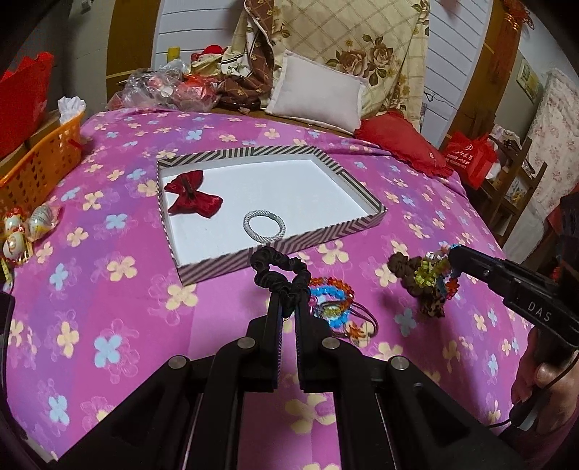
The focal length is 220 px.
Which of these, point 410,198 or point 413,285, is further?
point 410,198

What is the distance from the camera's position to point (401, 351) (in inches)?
8.68

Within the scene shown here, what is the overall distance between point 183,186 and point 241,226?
11.3 cm

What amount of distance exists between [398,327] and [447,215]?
431 millimetres

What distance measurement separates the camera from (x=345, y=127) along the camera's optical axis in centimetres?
81.7

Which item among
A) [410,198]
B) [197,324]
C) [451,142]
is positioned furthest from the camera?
[451,142]

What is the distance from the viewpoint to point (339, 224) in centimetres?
29.0

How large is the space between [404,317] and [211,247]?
0.867 feet

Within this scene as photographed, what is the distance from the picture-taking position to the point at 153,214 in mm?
278

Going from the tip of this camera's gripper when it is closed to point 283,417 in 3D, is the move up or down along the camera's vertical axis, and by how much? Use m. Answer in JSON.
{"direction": "down", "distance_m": 0.123}

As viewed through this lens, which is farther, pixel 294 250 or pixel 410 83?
pixel 410 83

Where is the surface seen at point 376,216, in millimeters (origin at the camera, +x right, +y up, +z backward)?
(138, 42, -336)

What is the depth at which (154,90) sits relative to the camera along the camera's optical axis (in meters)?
0.619

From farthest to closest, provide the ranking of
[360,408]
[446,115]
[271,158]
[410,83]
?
[446,115] → [410,83] → [271,158] → [360,408]

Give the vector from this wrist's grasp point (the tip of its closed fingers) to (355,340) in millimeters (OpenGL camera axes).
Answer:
(71, -71, -86)

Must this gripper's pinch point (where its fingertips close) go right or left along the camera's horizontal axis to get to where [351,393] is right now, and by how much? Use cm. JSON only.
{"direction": "right", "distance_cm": 1.9}

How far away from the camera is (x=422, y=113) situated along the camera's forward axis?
96.5cm

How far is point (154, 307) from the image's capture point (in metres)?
0.195

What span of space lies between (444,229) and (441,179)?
0.355 m

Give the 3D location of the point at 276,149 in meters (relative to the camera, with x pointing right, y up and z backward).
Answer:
(-0.026, 0.187, -0.420)

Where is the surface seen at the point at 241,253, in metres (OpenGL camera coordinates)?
(-0.050, -0.011, -0.226)

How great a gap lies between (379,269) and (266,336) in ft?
0.853

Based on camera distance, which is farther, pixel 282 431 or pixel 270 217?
pixel 270 217

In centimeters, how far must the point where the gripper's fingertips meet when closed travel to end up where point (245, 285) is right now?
12.1

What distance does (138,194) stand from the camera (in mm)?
292

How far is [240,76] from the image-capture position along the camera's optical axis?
688 millimetres

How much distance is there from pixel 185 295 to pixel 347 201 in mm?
317
